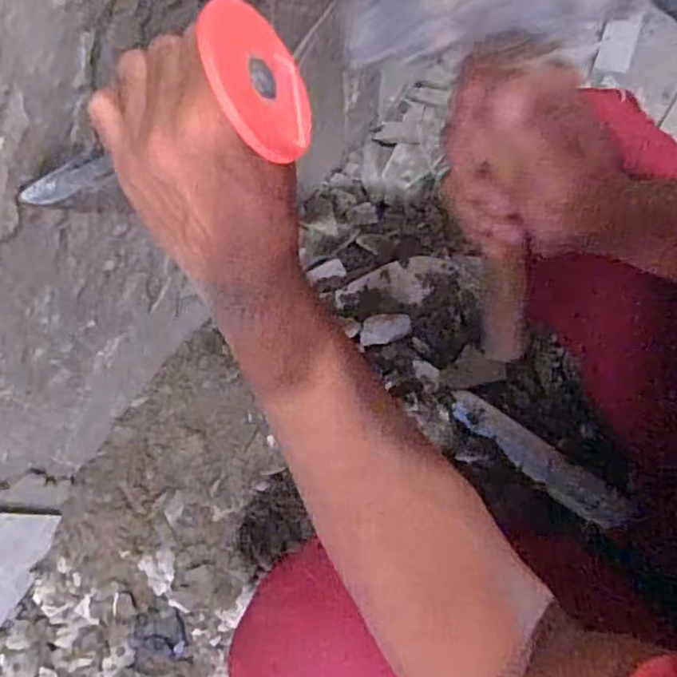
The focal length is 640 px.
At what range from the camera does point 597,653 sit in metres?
0.636

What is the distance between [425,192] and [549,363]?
0.267 m

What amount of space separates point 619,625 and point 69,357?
0.603 metres

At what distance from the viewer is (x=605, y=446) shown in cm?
72.8

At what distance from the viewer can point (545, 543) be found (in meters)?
0.703

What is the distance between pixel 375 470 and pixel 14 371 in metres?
0.314

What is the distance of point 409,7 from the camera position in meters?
0.255

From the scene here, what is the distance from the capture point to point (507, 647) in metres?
0.270

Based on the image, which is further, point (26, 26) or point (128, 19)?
point (128, 19)

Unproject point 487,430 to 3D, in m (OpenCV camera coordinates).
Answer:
(0.171, 0.106, 0.732)

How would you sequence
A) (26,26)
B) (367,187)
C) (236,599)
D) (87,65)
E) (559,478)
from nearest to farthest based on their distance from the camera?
(26,26), (87,65), (236,599), (559,478), (367,187)

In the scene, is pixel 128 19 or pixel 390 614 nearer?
pixel 390 614

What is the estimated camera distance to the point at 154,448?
0.656 meters

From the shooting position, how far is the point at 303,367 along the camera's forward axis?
1.025ft

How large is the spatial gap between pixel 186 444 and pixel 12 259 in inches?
12.29

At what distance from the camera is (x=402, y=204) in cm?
81.4

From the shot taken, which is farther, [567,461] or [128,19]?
[567,461]

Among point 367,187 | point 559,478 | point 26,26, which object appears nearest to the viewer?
point 26,26

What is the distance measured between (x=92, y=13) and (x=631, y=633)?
28.33 inches

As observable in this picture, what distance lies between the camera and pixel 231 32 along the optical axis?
0.290 meters

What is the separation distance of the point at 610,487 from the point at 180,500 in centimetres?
47.0

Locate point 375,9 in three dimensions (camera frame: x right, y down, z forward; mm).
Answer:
(15, -133, 257)

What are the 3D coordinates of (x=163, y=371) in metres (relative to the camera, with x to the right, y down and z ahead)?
(-0.188, 0.035, 0.681)
